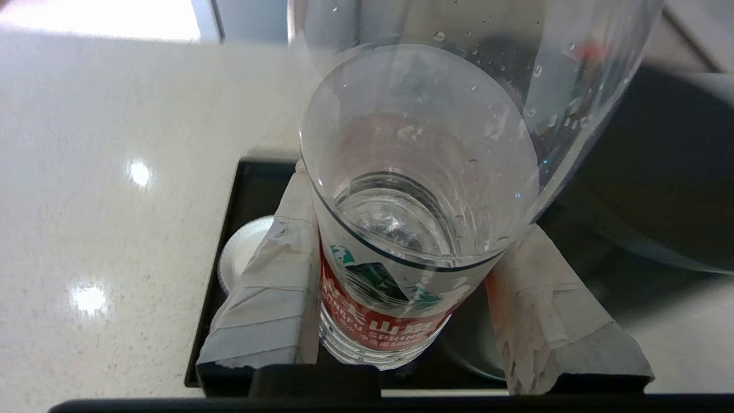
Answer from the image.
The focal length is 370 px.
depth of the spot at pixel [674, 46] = 80.6 cm
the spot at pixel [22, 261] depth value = 35.9 cm
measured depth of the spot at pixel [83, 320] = 33.4 cm
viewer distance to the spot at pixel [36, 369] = 30.9 cm
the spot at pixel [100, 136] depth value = 45.5 cm
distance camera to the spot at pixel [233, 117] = 49.7 cm
